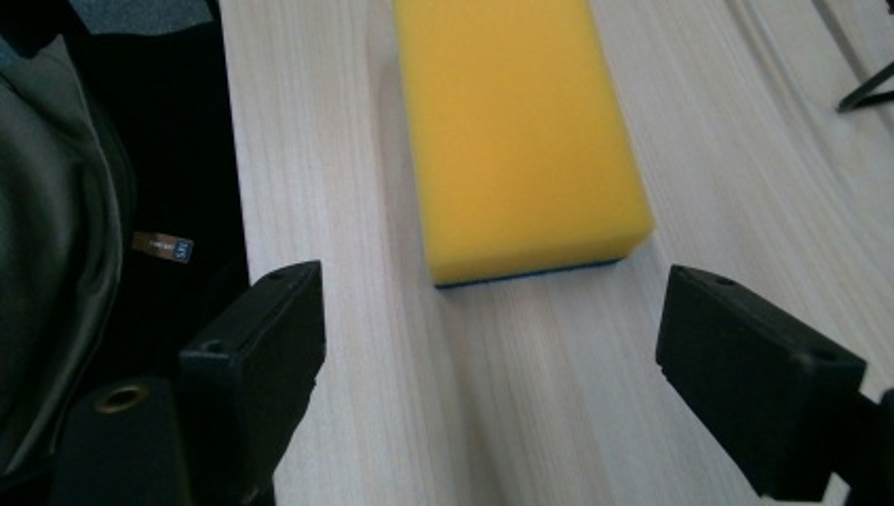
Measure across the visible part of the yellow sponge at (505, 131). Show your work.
Real size ≈ 6.6 cm
Edges: (411, 144), (620, 117)
Size in the image = √((620 - 411)² + (144 - 117)²) = 211 px
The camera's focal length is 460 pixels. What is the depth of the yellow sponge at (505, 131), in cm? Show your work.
Distance = focal length · real size / size in the image = 460 · 6.6 / 211 = 14.4 cm
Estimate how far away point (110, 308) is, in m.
0.240
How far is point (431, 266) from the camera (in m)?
0.137
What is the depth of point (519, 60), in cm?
15.0
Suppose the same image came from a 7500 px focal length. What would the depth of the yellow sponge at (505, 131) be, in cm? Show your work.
Distance = focal length · real size / size in the image = 7500 · 6.6 / 211 = 234.6 cm
